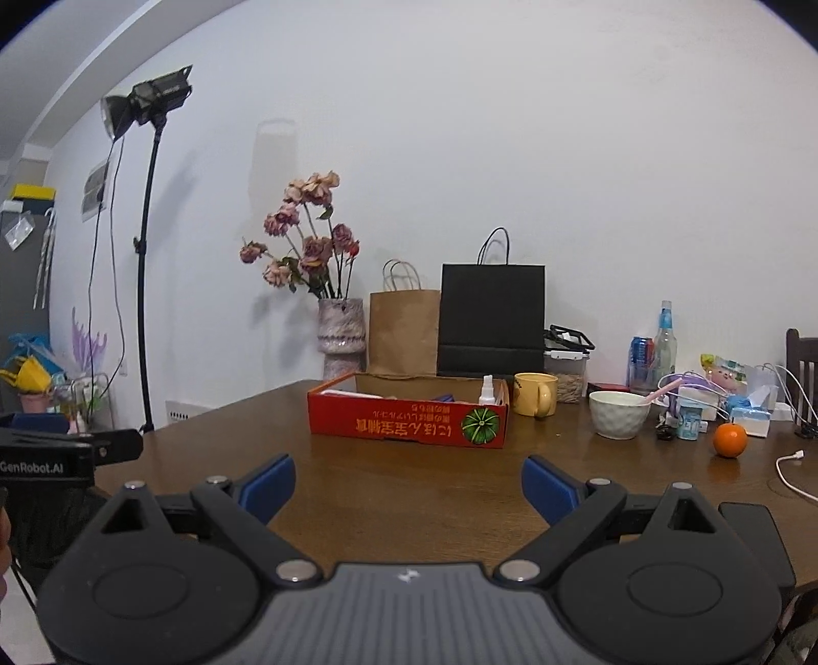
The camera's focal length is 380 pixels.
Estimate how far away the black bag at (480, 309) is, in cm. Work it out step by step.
Real size: about 25.1 cm
Opposite edges: (440, 308), (544, 312)
Size in the image = sqrt((544 - 440)^2 + (312 - 308)^2) = 104 px
Distance from the camera = focal length * real size / size in the image = 380 * 25.1 / 104 = 91.7 cm
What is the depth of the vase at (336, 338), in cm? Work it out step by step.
Real size: about 12.7 cm
Opposite edges: (318, 339), (365, 337)
Size in the image = sqrt((365 - 318)^2 + (339 - 337)^2) = 47 px
Distance from the camera = focal length * real size / size in the image = 380 * 12.7 / 47 = 102.7 cm
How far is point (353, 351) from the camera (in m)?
1.007
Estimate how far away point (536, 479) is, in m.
0.119
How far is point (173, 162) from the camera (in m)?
1.244
